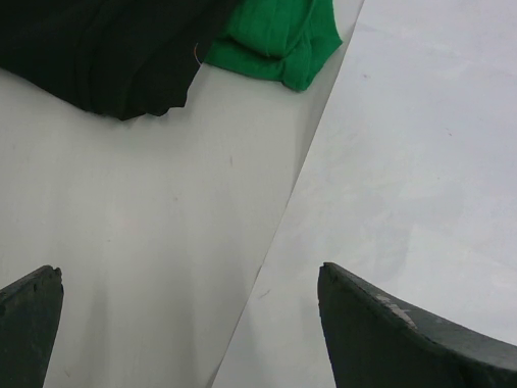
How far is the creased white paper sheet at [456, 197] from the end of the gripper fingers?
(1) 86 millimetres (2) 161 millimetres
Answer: 2
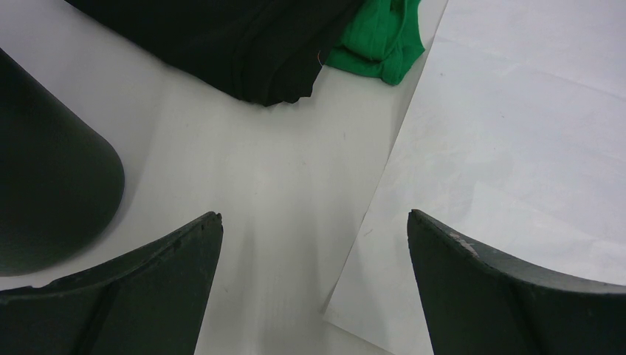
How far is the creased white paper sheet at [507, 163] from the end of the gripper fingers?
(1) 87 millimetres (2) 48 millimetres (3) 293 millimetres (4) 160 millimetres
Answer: 4
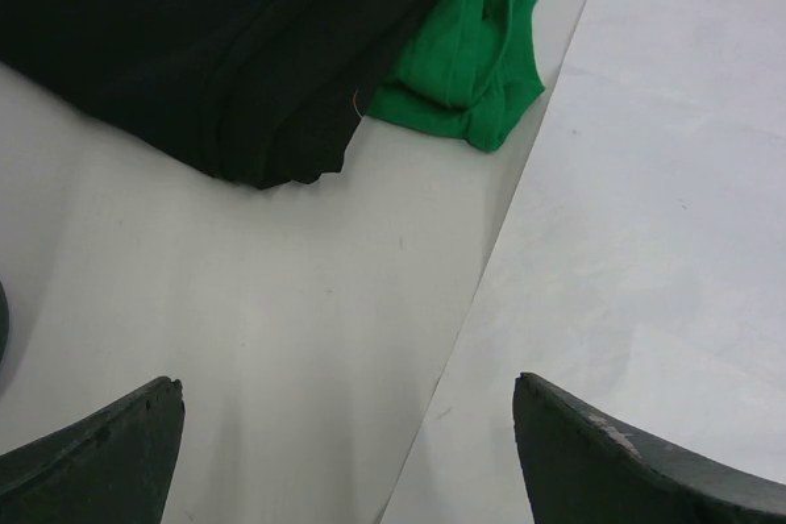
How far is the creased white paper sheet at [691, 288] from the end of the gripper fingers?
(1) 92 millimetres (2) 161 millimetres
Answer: 2
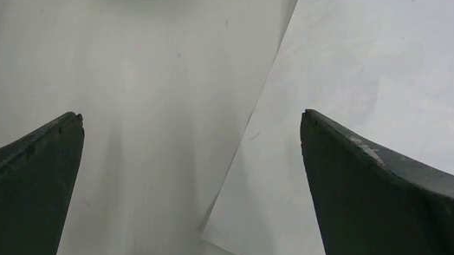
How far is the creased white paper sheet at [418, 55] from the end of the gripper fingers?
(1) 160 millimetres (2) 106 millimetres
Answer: 1
